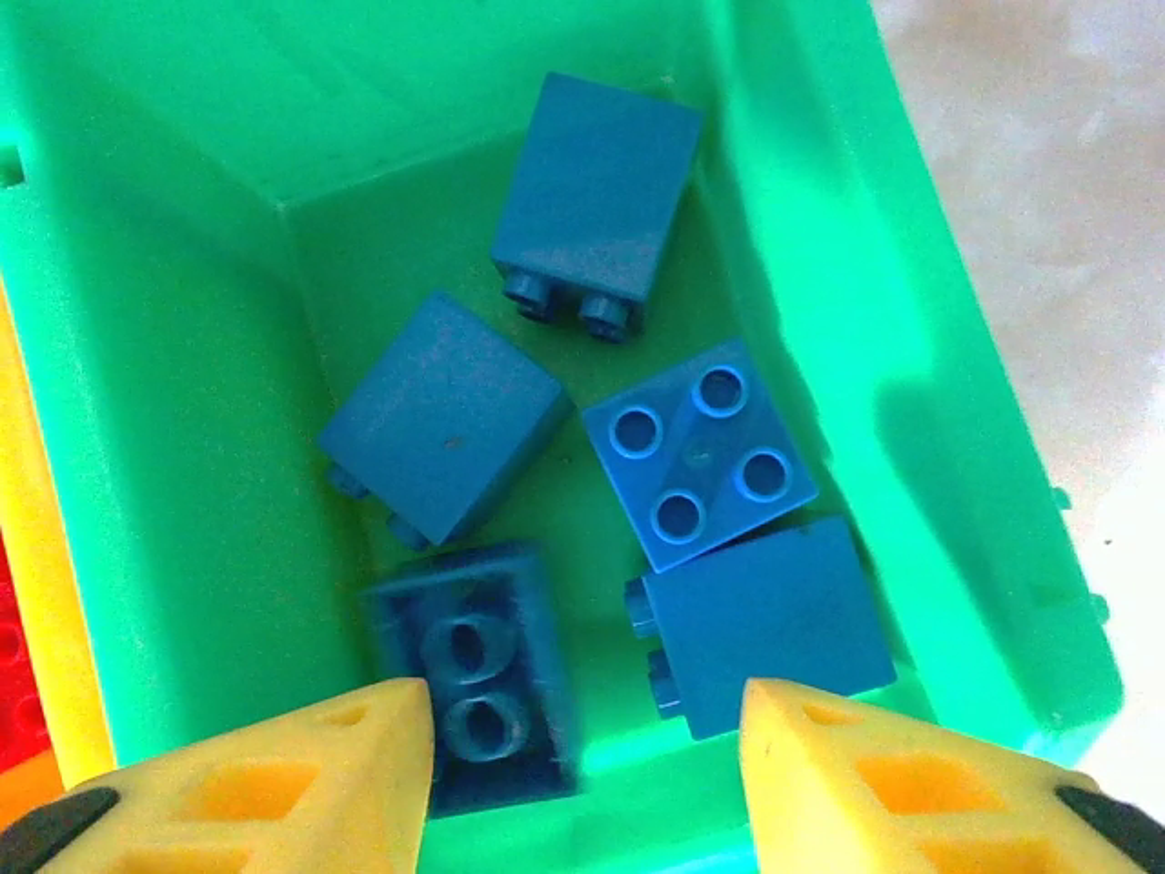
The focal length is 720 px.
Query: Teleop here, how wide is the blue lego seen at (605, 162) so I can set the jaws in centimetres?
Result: 3.1
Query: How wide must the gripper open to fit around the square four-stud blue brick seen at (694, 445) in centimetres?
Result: 3.0
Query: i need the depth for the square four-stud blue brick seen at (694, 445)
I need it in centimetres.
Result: 12.3
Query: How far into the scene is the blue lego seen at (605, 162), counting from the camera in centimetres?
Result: 13.5
